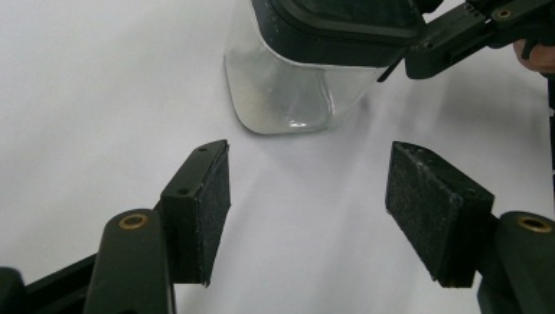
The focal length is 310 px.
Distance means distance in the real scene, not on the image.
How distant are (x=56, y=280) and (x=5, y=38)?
6.90 inches

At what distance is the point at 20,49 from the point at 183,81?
8.6cm

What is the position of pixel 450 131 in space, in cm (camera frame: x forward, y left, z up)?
(24.5, -13.6, 2.0)

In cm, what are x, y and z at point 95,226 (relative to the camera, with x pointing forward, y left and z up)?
(14.3, 8.4, -3.2)

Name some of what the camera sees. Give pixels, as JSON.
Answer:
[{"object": "jar", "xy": [312, 66]}]

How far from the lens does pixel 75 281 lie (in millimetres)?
64

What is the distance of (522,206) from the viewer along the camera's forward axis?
0.771 ft

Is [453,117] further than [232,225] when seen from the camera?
Yes

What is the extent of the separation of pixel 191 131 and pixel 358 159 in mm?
107

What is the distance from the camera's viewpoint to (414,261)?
18.6cm

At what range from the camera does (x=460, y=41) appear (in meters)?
0.161

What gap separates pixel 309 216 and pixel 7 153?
0.152 m

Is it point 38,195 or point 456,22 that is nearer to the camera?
point 38,195

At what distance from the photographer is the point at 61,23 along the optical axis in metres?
0.185

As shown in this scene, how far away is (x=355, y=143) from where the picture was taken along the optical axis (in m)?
0.211

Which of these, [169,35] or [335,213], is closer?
[335,213]

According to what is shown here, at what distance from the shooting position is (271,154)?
0.615 feet

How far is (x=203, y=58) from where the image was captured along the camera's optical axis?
20.4 cm
